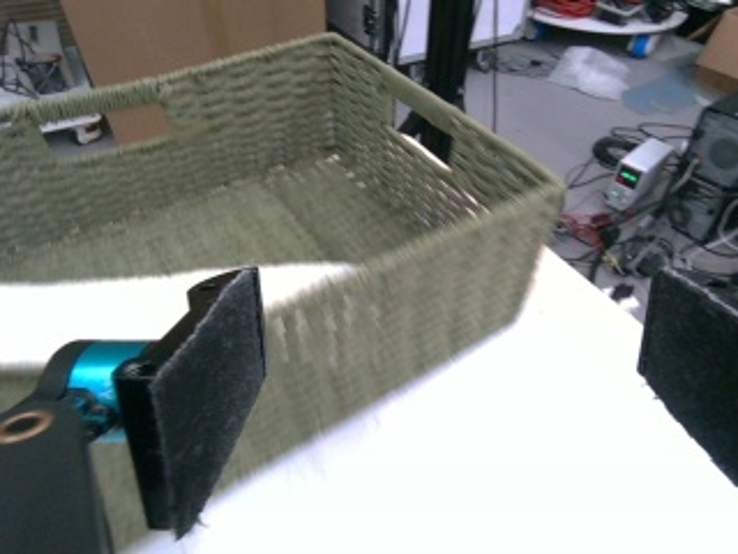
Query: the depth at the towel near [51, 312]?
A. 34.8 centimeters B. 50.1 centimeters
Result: A
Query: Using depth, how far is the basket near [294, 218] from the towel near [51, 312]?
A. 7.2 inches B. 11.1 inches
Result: A
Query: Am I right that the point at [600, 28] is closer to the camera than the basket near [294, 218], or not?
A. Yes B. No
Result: B
